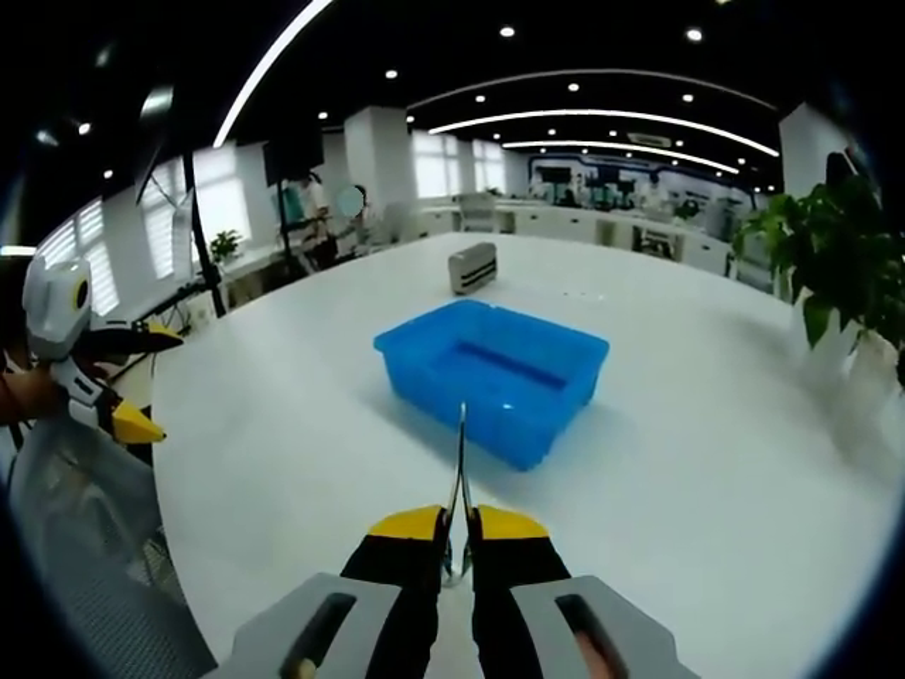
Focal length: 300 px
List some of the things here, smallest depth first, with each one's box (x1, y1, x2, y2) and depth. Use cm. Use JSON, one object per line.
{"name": "blue plastic bin", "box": [373, 300, 609, 471], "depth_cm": 27.4}
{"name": "gray box", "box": [448, 242, 498, 296], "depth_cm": 47.5}
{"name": "computer monitor", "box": [264, 127, 324, 185], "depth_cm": 131.9}
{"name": "green potted plant", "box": [209, 229, 240, 265], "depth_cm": 215.0}
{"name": "office chair", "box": [460, 192, 498, 233], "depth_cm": 273.9}
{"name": "green potted plant", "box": [673, 199, 700, 221], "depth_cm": 322.2}
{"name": "computer monitor", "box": [597, 166, 619, 185], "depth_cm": 408.8}
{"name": "computer monitor", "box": [539, 167, 571, 184], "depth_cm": 456.8}

